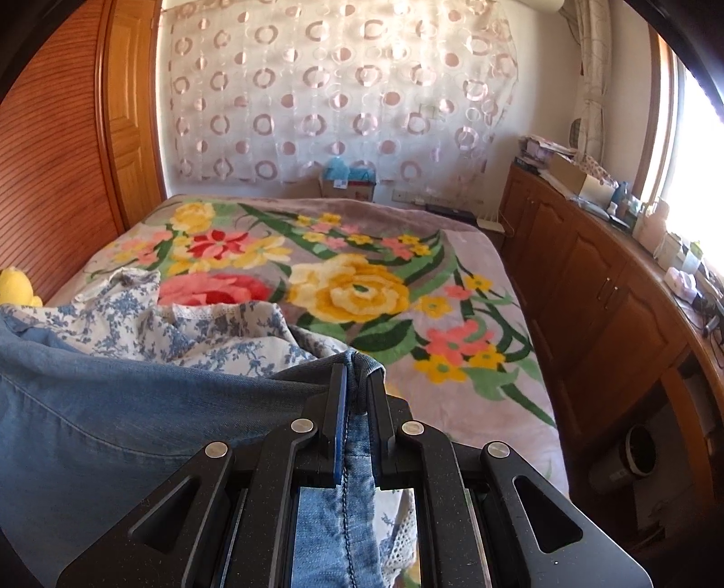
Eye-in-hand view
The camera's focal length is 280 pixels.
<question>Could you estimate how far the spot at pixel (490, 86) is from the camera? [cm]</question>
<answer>111.0 centimeters</answer>
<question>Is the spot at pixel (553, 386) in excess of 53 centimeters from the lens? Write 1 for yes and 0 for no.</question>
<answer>1</answer>
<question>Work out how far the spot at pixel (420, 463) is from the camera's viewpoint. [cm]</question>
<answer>6.5 centimeters</answer>
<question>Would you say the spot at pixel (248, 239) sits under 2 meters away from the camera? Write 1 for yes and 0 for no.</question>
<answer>1</answer>
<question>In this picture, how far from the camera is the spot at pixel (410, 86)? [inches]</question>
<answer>47.9 inches</answer>
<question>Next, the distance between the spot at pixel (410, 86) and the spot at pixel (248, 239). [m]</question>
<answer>1.266 meters</answer>
